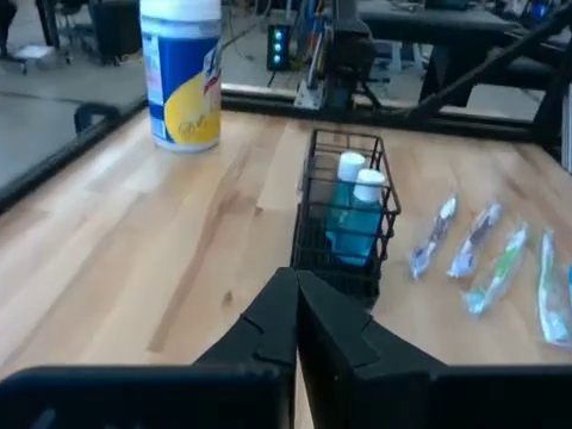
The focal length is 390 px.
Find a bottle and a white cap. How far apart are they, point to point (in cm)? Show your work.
Bottle: pixel (353, 244), depth ≈ 38.5 cm
White cap: pixel (371, 179), depth ≈ 37.0 cm
Difference across the image ≈ 6.5 cm
Depth difference = 38.5 - 37.0 = 1.5 cm
Total distance = sqrt(difference across the image^2 + depth difference^2) = sqrt(6.5^2 + 1.5^2) = 6.7 cm
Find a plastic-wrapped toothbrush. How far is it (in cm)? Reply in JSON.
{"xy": [424, 250], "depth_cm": 47.9}
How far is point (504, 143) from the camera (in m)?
0.79
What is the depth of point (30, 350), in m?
0.34
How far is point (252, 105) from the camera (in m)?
0.85
